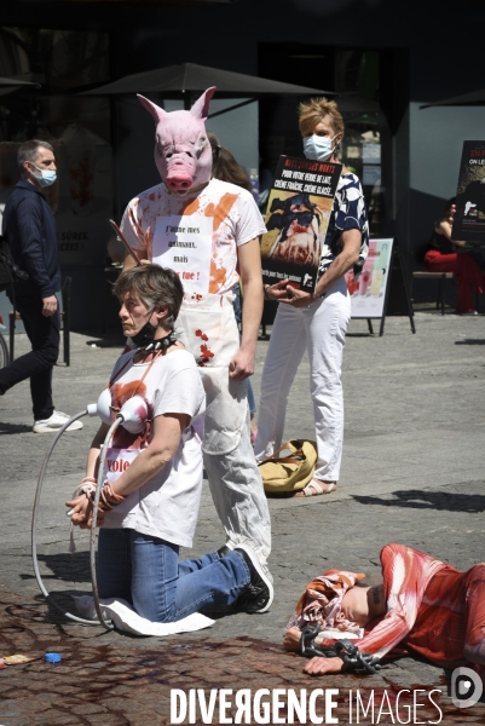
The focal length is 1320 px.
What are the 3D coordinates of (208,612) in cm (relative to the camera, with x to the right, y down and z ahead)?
(-13, 98, 521)

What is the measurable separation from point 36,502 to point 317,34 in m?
14.0

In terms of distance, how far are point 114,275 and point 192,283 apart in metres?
10.6

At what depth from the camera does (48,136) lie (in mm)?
15977

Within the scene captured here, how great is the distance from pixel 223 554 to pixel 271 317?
10.7 m

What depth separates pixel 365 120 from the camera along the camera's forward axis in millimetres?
19359

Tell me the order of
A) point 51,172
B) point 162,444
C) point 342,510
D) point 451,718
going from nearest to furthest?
point 451,718, point 162,444, point 342,510, point 51,172

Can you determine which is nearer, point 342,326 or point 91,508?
point 91,508

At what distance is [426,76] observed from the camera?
62.5ft

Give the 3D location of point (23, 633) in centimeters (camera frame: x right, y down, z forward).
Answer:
(-82, 101, 493)

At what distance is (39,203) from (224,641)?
5.42 m

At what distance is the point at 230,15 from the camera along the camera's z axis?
17031mm

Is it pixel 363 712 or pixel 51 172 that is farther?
pixel 51 172

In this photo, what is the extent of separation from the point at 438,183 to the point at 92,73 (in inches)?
226

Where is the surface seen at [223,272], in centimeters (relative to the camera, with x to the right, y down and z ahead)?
(-8, -38, 553)

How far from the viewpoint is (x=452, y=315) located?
57.5ft

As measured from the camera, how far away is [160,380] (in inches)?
197

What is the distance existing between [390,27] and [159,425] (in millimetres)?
14861

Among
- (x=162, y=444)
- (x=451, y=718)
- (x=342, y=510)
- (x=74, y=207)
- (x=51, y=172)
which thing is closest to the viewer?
(x=451, y=718)

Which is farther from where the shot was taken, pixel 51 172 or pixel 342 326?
pixel 51 172

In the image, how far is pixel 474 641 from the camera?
421cm

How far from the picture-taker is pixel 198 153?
18.1ft

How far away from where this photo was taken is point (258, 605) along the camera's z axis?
5199mm
